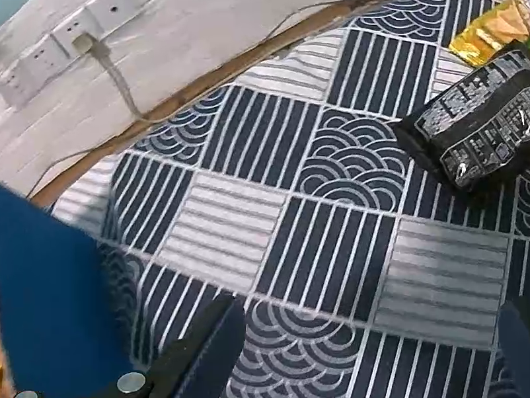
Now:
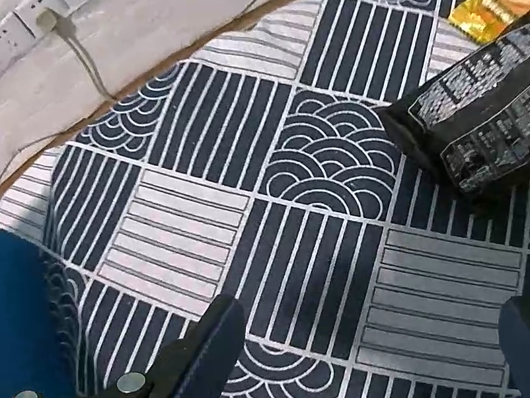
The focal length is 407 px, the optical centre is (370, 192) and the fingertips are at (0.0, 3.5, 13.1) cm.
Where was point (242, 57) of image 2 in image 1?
[278, 81]
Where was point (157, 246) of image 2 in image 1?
[209, 235]
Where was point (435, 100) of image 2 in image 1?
[436, 115]
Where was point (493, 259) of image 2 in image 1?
[485, 242]
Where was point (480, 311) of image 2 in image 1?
[474, 284]
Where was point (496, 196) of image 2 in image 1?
[488, 192]
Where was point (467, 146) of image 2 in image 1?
[461, 151]
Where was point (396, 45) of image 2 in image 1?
[406, 71]
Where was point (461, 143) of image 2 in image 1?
[456, 148]
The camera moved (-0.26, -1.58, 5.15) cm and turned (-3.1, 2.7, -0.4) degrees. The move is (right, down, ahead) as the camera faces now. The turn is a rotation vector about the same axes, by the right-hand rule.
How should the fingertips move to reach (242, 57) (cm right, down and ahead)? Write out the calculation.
Same point in image 1: (278, 81)
Lens distortion: too large to triangulate
Depth: about 23.6 cm
Right of the camera: about -8.0 cm
Down from the camera: about -8.5 cm
Offset = (right, down, depth) - fingertips = (-8.0, -8.5, 23.6) - (0.0, 3.5, 13.1) = (-8.0, -12.0, 10.5) cm
If I closed now, would that point be between the fingertips? no
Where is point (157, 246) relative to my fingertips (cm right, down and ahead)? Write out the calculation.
Same point in image 1: (209, 235)
Lens distortion: too large to triangulate
Depth: about 19.8 cm
Right of the camera: about -11.5 cm
Down from the camera: about 3.0 cm
Offset = (right, down, depth) - fingertips = (-11.5, 3.0, 19.8) - (0.0, 3.5, 13.1) = (-11.5, -0.5, 6.7) cm
If I closed now, would that point be between the fingertips? no
